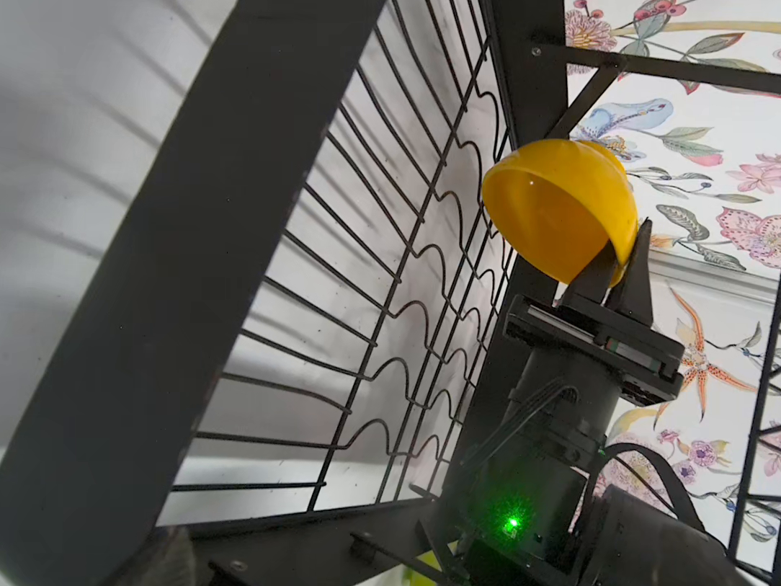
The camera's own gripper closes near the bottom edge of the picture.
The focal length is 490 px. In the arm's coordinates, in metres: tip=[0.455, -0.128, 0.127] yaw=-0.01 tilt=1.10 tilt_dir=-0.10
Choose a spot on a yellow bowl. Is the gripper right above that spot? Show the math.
Yellow bowl: pixel (545, 205)
Where the gripper would land: (54, 370)
Error right in the picture ≈ 0.280 m
Error up in the picture ≈ -0.044 m (measured in the arm's xy plane; from this camera angle, the point appears above the landing spot)
Picture right, in the arm's axes = (cos(yaw), sin(yaw)) = (cos(-0.01), sin(-0.01)) = (1.000, -0.010)
Picture up, in the arm's axes = (-sin(yaw), cos(yaw)) = (0.010, 1.000)
Move = error right · picture right + error up · picture up = 0.280 · (1.000, -0.010) + (-0.044) · (0.010, 1.000) = (0.280, -0.047) m
New position = tip + move = (0.455, -0.128) + (0.280, -0.047) = (0.735, -0.175) m
Length of the move = √(0.280² + (-0.047)²) = 0.284 m
Lined up (within 0.02 m)? 0.284 ≥ 0.02, so no
